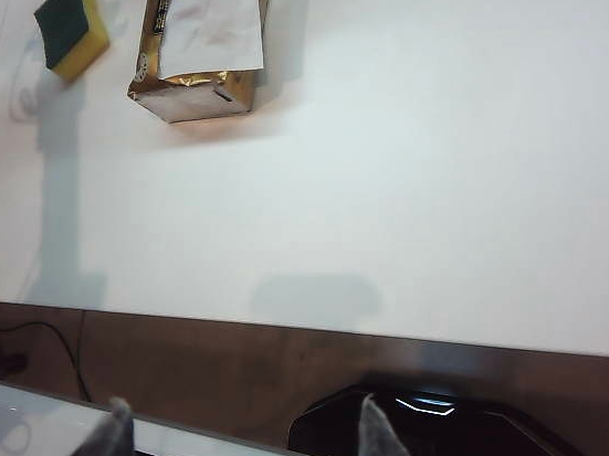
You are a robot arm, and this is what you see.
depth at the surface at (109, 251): 48 centimetres
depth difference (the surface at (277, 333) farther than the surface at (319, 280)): 87 centimetres
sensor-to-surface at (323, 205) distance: 37 centimetres
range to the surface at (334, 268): 36 centimetres
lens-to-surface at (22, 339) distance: 173 centimetres
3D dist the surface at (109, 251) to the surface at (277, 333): 80 centimetres
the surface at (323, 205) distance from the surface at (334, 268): 5 centimetres
